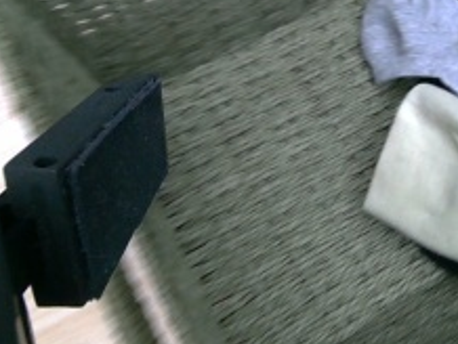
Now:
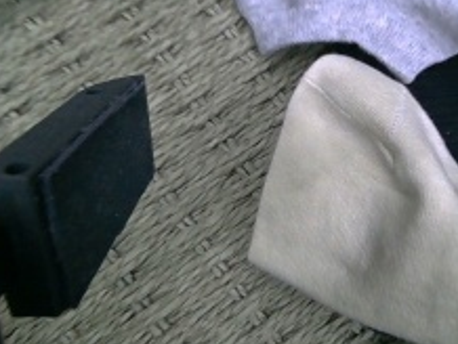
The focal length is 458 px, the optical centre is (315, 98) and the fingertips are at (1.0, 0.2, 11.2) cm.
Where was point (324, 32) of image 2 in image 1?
[420, 70]
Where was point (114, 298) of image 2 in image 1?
[270, 229]
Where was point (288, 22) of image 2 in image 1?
[397, 63]
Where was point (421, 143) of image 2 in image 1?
out of view
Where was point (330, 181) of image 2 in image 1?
[422, 157]
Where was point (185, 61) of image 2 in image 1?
[328, 84]
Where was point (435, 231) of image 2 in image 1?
out of view
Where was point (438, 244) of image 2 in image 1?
out of view
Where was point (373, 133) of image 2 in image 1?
[451, 127]
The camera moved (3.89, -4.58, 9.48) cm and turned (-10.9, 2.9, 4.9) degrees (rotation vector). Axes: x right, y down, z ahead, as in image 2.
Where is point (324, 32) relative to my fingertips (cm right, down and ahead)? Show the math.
Same point in image 1: (420, 70)
Lens distortion: small
With the camera's turn undone = (420, 70) rotated by (10.9, -2.9, -4.9) degrees = (392, -27)
Parallax in x = 392 - 324 = 68 px
Pixels from centre = 392 - 315 = 77 px
Depth = (focal length * move right - pixels from centre * move ahead) / parallax = (458 * 3.89 - 77 * 9.48) / 68 = (1781.62 - 729.96) / 68 = 1051.66 / 68 = 15.5 cm
Right of the camera = (x - centre x) * depth / focal length = (324 - 315) * 15.5 / 458 = 0.3 cm
Down from the camera = (y - centre y) * depth / focal length = (32 - 98) * 15.5 / 458 = -2.2 cm
From the fingertips = (right, down, depth) - fingertips = (0.3, -2.2, 15.5) - (1.0, 0.2, 11.2) = (-0.7, -2.4, 4.3) cm
Would the fingertips close on that exact spot? no
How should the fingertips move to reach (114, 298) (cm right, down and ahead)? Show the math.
Same point in image 1: (270, 229)
Lens distortion: small
With the camera's turn undone = (270, 229) rotated by (10.9, -2.9, -4.9) degrees = (256, 143)
Parallax in y = 143 - 298 = -155 px
Pixels from centre = 143 - 98 = 45 px
Depth = (focal length * move down - pixels from centre * move ahead) / parallax = (458 * (-4.58) - 45 * 9.48) / (-155) = (-2097.64 - 426.6) / (-155) = -2524.24 / (-155) = 16.3 cm
Right of the camera = (x - centre x) * depth / focal length = (114 - 315) * 16.3 / 458 = -7.2 cm
Down from the camera = (y - centre y) * depth / focal length = (298 - 98) * 16.3 / 458 = 7.1 cm
From the fingertips = (right, down, depth) - fingertips = (-7.2, 7.1, 16.3) - (1.0, 0.2, 11.2) = (-8.2, 6.9, 5.1) cm
Would the fingertips close on that exact spot? no
